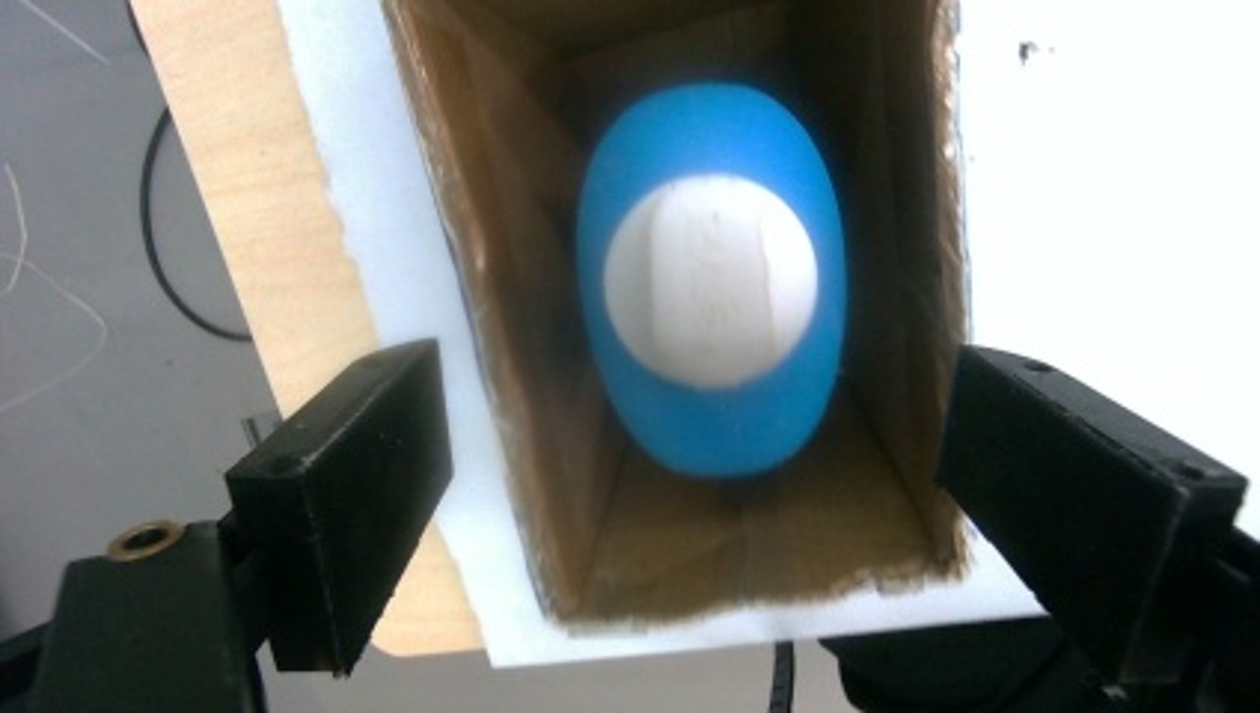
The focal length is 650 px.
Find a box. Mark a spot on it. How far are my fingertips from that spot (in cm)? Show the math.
Where the fingertips would meet: pixel (685, 399), depth ≈ 11.4 cm
Box: pixel (658, 545), depth ≈ 17.8 cm
Forward = object depth - fingertip depth = 17.8 - 11.4 = 6.4 cm
Right of the fingertips ≈ -0.2 cm
Down from the fingertips ≈ 4.5 cm
Total distance = sqrt(forward^2 + right^2 + down^2) = sqrt(6.4^2 + (-0.2)^2 + 4.5^2) = 7.8 cm
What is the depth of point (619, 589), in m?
0.165
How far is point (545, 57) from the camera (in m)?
0.221
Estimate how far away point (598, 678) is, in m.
1.292
